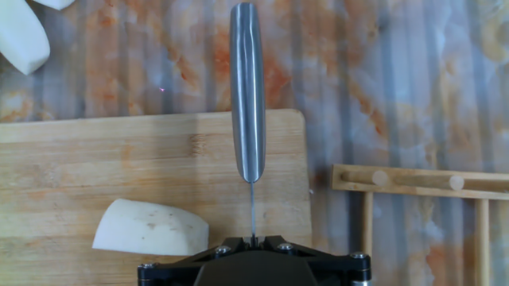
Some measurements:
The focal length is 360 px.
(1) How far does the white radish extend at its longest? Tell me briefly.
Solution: Roughly 8.2cm at its longest.
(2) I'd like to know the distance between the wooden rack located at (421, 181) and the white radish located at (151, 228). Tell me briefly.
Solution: Just about 22.0cm.
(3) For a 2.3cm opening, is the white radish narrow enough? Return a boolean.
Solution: false
